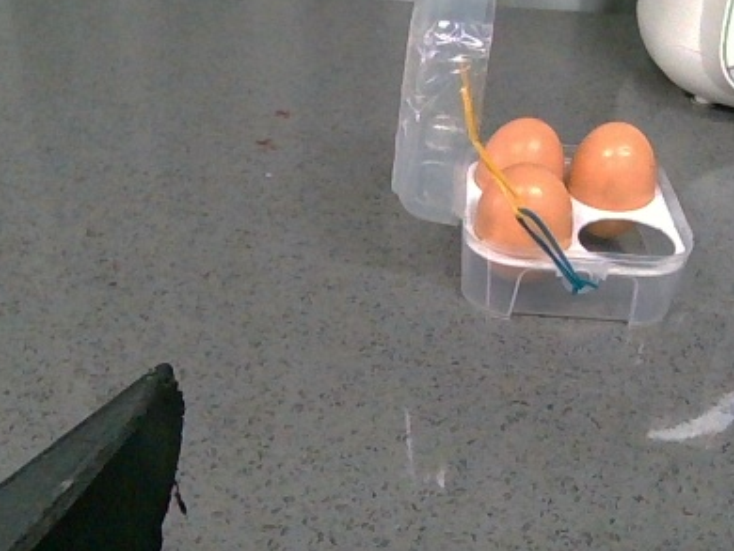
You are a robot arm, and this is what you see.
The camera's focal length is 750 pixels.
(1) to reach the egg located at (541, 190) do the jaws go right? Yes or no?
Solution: Yes
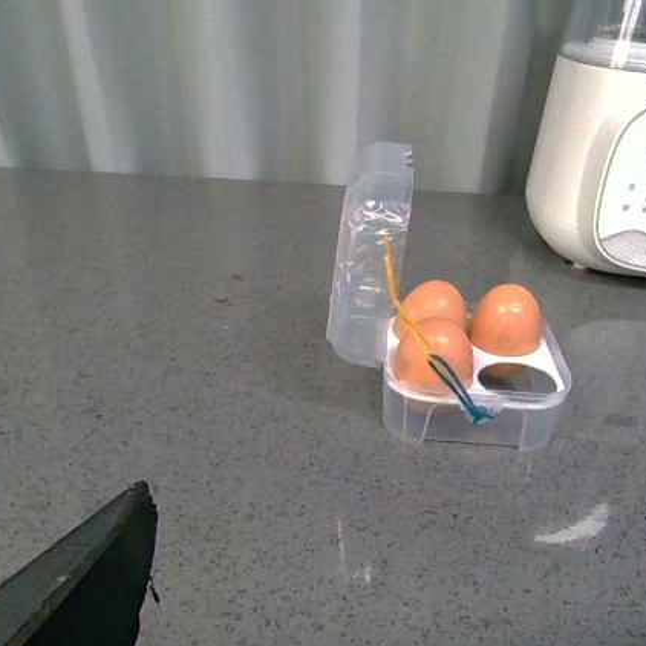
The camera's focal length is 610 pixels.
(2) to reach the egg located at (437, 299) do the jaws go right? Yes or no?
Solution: Yes
